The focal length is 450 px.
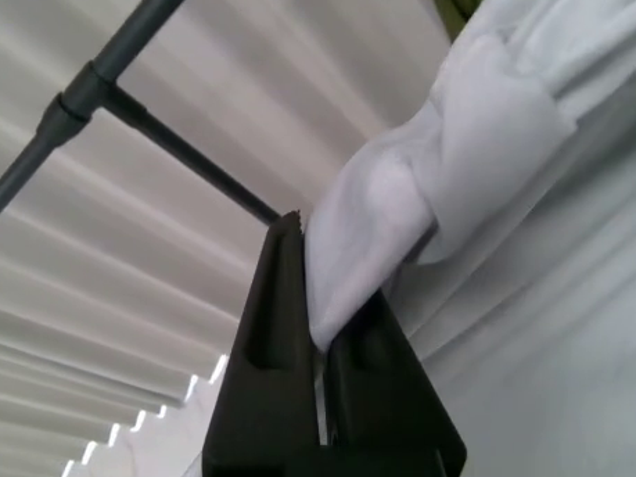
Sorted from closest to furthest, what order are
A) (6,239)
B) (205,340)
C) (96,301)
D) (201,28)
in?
(201,28)
(6,239)
(96,301)
(205,340)

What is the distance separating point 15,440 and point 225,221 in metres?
1.36

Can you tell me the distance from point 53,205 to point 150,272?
351 mm

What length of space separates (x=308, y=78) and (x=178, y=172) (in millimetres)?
407

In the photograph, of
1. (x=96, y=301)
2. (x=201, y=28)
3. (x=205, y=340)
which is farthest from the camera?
(x=205, y=340)

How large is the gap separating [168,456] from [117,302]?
2.388ft

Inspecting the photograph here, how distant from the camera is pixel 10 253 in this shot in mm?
1152

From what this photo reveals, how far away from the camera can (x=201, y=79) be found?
1022mm

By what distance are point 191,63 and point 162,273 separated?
661 millimetres

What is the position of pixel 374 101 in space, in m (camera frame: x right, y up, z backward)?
(0.143, 0.350, -1.174)

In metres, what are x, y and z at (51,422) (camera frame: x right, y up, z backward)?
(-1.066, -0.740, -1.674)

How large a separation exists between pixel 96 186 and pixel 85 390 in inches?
36.40

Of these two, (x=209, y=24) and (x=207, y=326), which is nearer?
(x=209, y=24)

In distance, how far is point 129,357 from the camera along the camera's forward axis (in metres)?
1.56

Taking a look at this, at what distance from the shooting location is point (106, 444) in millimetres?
1902

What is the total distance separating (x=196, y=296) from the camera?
146.3 centimetres

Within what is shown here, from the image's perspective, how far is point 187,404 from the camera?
1.78 meters

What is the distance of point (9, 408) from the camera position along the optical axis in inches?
61.21

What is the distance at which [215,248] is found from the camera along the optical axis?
4.471ft

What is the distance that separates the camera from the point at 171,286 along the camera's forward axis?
1404mm

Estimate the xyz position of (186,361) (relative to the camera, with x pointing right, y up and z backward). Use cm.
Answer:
(-50.3, -47.1, -166.7)

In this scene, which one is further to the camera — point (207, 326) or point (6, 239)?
point (207, 326)
